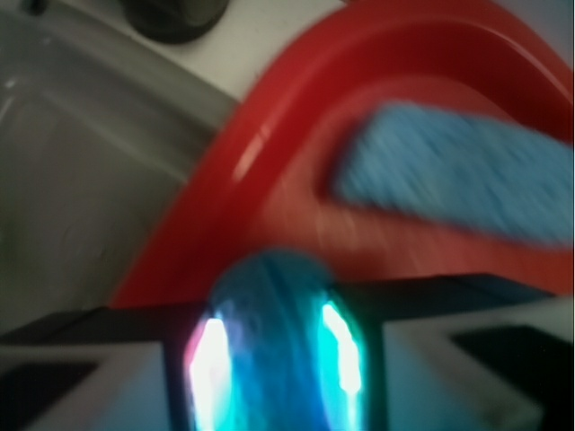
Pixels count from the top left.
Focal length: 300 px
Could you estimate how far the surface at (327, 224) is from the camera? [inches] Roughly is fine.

3

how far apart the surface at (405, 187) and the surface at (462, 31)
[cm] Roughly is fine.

5

